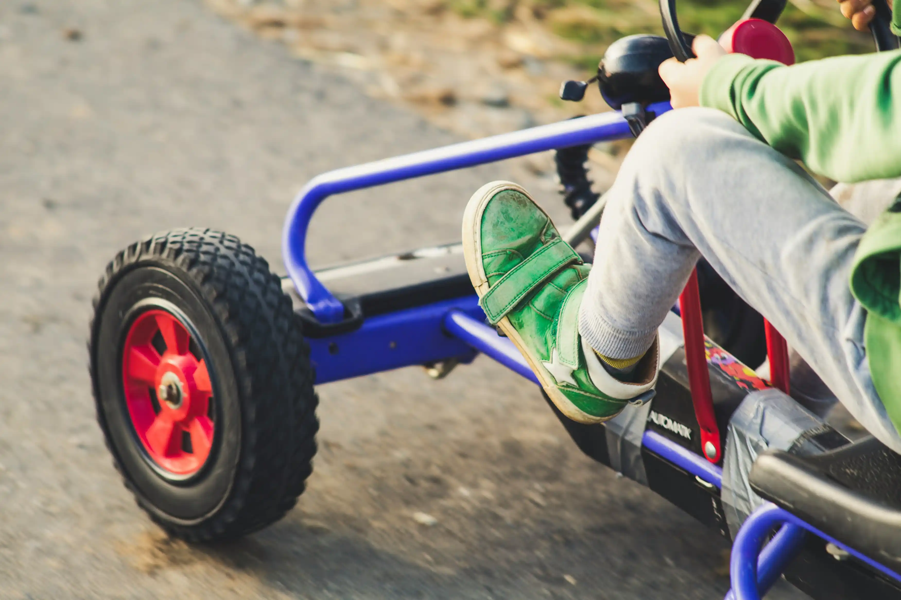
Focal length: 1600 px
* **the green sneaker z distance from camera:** 1.15 m.
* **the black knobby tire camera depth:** 1.21 m.
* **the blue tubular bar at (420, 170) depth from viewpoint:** 1.27 m.
